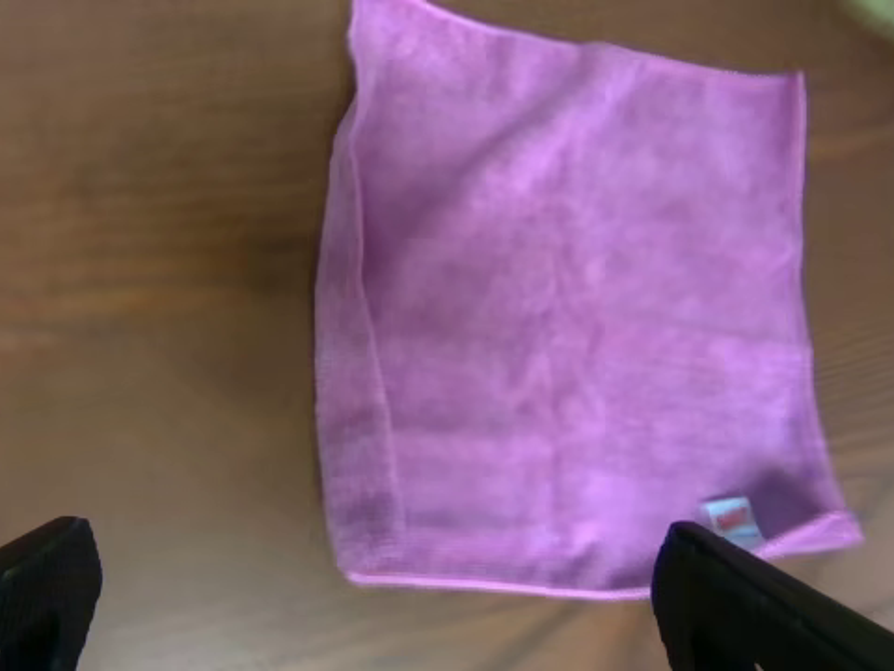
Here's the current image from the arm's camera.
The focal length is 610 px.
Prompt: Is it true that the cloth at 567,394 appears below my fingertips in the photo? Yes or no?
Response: No

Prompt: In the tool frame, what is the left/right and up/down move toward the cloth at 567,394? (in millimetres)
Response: 99 mm to the right / 88 mm down

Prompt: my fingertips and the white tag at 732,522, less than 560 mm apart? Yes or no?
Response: Yes

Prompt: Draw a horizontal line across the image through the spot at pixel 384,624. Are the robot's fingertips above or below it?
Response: Above

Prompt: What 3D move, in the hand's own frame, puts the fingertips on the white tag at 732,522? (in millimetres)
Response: 181 mm to the right / 143 mm down / 158 mm forward

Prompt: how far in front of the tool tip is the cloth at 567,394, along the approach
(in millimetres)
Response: 191 mm

